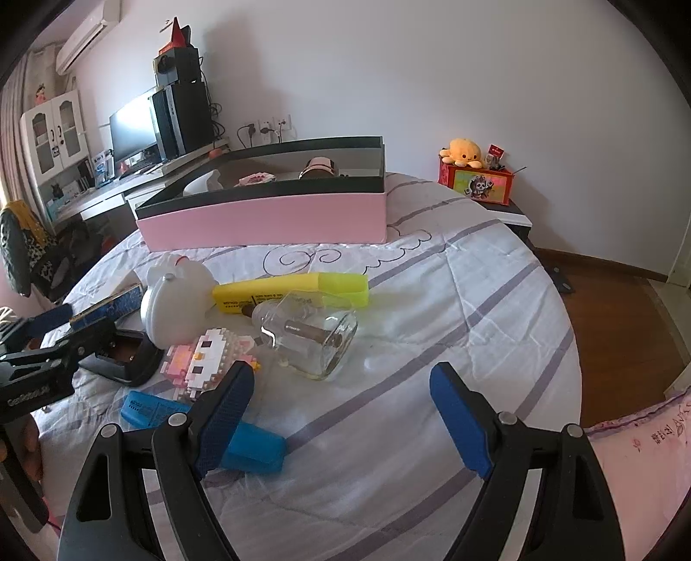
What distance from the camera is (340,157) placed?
15.05 inches

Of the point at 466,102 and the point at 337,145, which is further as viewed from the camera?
the point at 466,102

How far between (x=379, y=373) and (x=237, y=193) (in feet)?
0.615

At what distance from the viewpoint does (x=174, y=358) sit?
0.123 m

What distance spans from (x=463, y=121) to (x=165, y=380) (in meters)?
1.389

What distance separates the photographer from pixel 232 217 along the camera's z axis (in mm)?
224

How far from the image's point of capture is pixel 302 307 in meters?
0.147

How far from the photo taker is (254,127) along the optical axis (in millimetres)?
1120

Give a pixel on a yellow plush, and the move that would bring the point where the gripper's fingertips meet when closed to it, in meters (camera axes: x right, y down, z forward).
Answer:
(462, 152), offset (0.510, -0.639, 0.783)

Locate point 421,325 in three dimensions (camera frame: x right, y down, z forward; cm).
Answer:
(4.7, 1.7, 14.9)

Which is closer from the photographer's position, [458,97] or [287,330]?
[287,330]

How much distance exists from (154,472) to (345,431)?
102mm

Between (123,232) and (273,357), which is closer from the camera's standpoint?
(273,357)

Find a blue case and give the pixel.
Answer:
[245, 444]

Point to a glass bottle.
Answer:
[309,334]

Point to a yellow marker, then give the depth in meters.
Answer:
[287,286], 0.156 meters

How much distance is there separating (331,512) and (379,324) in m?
0.104

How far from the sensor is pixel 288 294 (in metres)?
0.154

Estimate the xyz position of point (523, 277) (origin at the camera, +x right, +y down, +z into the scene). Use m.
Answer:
(0.143, -0.015, 0.172)

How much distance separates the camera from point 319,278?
156 millimetres

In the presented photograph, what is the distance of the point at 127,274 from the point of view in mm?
192
